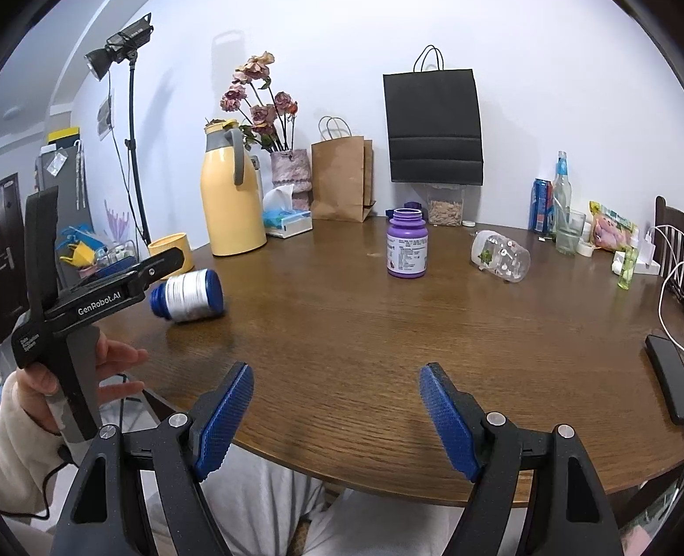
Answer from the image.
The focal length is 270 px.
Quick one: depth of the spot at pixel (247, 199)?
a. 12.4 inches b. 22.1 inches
b

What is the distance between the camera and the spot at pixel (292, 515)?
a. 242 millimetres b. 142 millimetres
a

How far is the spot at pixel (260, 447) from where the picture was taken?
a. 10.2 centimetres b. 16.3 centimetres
b

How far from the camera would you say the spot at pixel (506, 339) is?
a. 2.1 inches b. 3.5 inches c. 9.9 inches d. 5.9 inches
c

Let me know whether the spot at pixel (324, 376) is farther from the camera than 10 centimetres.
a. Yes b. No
a

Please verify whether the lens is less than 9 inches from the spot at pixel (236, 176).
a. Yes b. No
b

